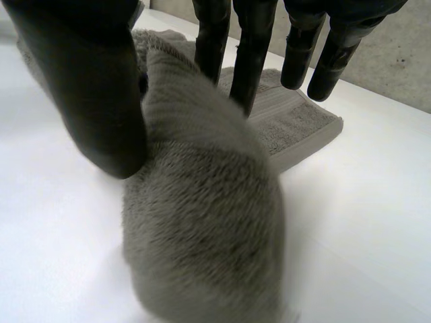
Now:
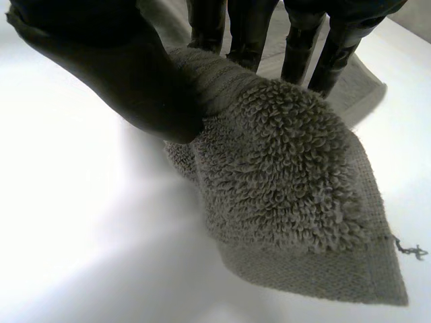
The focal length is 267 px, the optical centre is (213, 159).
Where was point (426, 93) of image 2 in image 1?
[350, 119]
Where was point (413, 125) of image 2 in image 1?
[351, 152]
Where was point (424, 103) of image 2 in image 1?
[352, 129]
